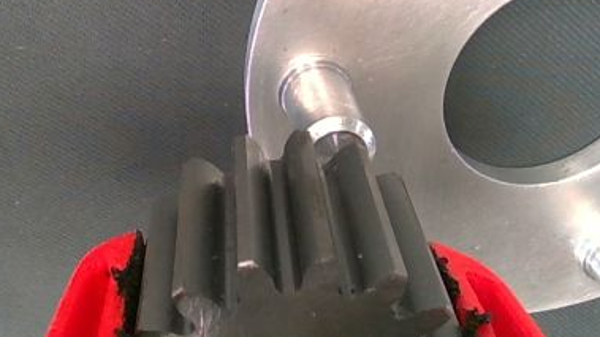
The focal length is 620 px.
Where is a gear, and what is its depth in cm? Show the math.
Location: (298, 323)
Edge pixels: (140, 315), (438, 277)
Size in pixels = √((438 - 140)² + (315 - 277)²) = 300 px
Real size ≈ 3.6 cm
Depth = focal length × real size / size in pixels = 620 × 3.6 / 300 = 7.4 cm
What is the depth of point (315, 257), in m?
0.069
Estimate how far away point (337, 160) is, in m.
0.086
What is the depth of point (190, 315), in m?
0.072
